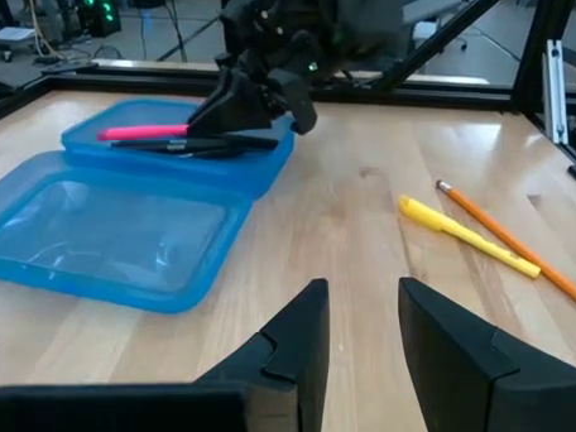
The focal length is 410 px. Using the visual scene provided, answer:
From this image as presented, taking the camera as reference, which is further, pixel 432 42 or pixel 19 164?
pixel 432 42

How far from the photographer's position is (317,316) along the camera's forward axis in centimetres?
8.2

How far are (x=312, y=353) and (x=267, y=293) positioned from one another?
0.750ft

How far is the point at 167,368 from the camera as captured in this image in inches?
9.75

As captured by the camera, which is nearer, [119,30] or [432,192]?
[432,192]

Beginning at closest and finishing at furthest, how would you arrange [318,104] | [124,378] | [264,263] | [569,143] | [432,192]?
1. [124,378]
2. [264,263]
3. [432,192]
4. [569,143]
5. [318,104]

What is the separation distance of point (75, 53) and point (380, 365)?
14.250 ft

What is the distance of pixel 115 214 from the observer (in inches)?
14.65

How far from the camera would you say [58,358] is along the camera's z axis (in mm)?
255

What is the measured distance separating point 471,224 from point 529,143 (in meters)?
0.232

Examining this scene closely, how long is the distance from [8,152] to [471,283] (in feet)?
1.660

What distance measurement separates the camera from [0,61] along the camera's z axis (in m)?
3.662

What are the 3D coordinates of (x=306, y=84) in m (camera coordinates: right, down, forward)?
(0.017, -0.119, 0.369)

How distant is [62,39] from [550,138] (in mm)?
4640

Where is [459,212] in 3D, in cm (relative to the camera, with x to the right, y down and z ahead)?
(16.4, -0.3, 38.0)

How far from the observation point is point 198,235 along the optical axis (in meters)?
0.349

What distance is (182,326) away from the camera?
0.898ft

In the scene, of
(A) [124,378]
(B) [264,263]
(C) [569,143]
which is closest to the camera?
(A) [124,378]

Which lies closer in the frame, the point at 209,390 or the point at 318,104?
the point at 209,390

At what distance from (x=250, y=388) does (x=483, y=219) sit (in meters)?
0.374

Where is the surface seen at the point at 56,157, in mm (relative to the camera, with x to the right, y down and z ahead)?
(-230, -58, 426)

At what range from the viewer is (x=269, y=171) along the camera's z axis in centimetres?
39.4

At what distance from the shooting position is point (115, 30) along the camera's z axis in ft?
14.752
